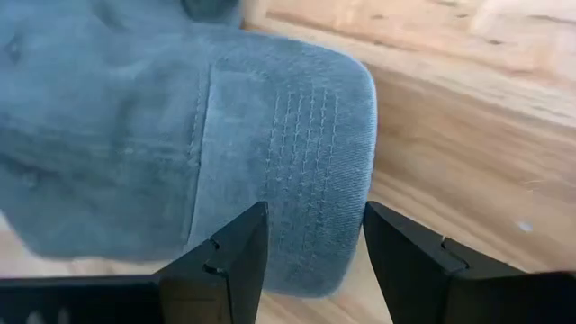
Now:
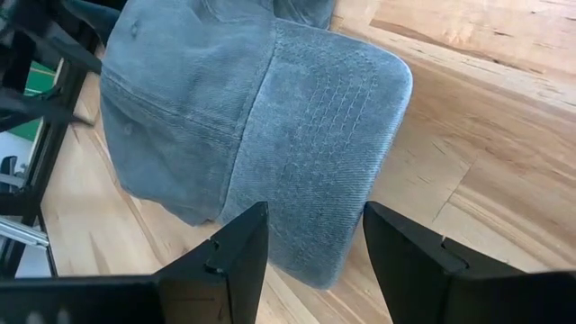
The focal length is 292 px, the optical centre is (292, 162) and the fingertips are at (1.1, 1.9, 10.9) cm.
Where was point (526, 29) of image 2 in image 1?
[398, 11]
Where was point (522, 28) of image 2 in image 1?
[395, 10]
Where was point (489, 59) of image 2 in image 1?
[372, 41]
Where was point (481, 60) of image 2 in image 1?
[366, 42]
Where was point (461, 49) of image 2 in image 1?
[348, 34]
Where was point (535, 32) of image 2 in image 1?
[406, 14]
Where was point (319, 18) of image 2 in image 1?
[230, 17]
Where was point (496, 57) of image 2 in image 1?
[377, 38]
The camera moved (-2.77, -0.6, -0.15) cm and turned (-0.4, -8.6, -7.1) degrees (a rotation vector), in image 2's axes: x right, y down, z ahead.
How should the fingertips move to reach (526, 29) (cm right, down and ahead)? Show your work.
In image 1: (398, 11)
Lens distortion: small
Corrected for the turn = (398, 11) rotated by (0.4, 8.6, 7.1) degrees = (471, 15)
Disparity in x = 471 - 526 = -55 px
Pixels from centre = 471 - 292 = 179 px
Depth = (focal length * move right - pixels from centre * move ahead) / disparity = (292 * (-2.77) - 179 * (-0.15)) / (-55) = (-808.84 - (-26.85)) / (-55) = -781.99 / (-55) = 14.2 cm
Right of the camera ≈ 11.5 cm
Down from the camera ≈ -6.6 cm
From the fingertips = (right, down, depth) - fingertips = (11.5, -6.6, 14.2) - (1.1, 1.9, 10.9) = (10.4, -8.5, 3.3) cm
Would the fingertips close on that exact spot? no
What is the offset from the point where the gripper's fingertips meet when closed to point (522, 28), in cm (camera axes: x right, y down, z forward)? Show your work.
In image 1: (395, 10)
Lens distortion: small
Corrected for the turn = (395, 10) rotated by (0.4, 8.6, 7.1) degrees = (468, 14)
Disparity in x = 468 - 522 = -54 px
Pixels from centre = 468 - 292 = 176 px
Depth = (focal length * move right - pixels from centre * move ahead) / disparity = (292 * (-2.77) - 176 * (-0.15)) / (-54) = (-808.84 - (-26.4)) / (-54) = -782.44 / (-54) = 14.5 cm
Right of the camera ≈ 11.6 cm
Down from the camera ≈ -6.8 cm
From the fingertips = (right, down, depth) - fingertips = (11.6, -6.8, 14.5) - (1.1, 1.9, 10.9) = (10.5, -8.7, 3.6) cm
Would the fingertips close on that exact spot? no
